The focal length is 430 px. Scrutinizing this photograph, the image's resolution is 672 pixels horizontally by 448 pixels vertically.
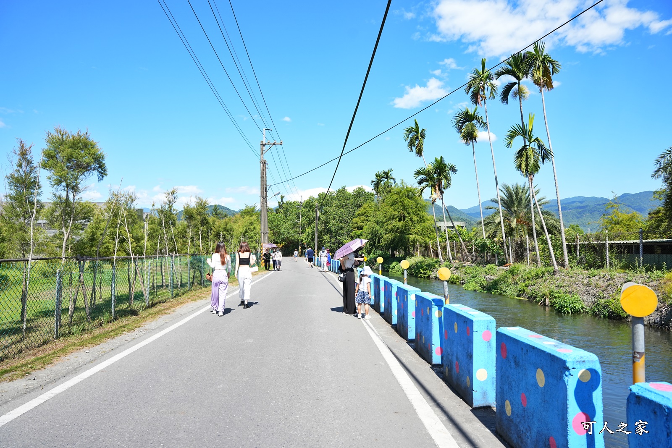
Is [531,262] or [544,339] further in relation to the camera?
[531,262]

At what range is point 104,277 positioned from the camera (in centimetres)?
1036

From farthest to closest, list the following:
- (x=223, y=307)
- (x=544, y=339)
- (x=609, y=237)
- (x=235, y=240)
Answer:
(x=235, y=240) > (x=609, y=237) > (x=223, y=307) > (x=544, y=339)

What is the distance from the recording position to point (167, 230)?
1275 inches

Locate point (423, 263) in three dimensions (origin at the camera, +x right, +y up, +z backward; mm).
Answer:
(8167, -3739, -39875)

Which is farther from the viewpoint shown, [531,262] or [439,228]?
[439,228]

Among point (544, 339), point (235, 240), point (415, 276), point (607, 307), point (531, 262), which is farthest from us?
point (235, 240)

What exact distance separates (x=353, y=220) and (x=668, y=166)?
52.3 meters

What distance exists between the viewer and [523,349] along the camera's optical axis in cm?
336

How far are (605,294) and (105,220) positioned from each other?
22384 millimetres

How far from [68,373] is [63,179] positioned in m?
7.14

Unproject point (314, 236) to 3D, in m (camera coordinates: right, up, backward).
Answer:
(-4.00, -2.25, -78.62)

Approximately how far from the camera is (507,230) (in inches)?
1606

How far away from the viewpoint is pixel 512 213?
137ft

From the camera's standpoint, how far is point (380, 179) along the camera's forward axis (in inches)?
3135

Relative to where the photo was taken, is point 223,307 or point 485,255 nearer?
point 223,307

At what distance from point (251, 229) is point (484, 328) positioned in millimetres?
77337

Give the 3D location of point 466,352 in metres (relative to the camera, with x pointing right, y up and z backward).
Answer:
(1.41, -1.38, -4.58)

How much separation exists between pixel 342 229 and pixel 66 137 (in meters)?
63.2

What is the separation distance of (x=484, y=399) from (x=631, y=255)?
2090cm

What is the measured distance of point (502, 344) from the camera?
3.81m

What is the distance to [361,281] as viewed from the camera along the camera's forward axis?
10.5 m

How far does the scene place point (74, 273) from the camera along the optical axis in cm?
988
